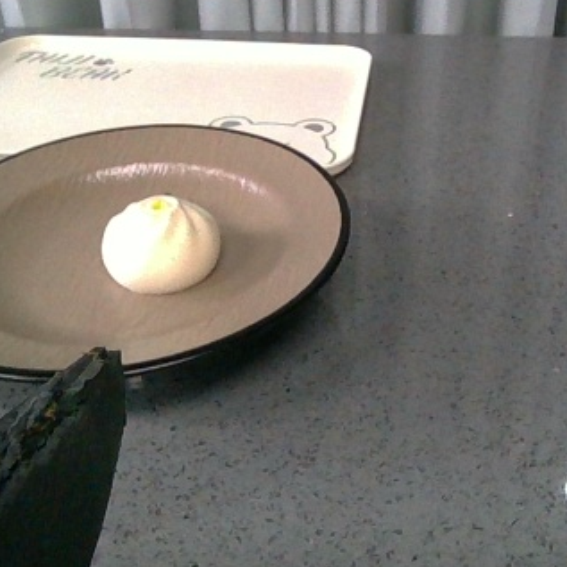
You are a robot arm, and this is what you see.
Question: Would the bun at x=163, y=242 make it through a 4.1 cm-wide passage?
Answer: no

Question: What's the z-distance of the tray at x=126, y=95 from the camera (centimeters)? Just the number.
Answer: 62.4

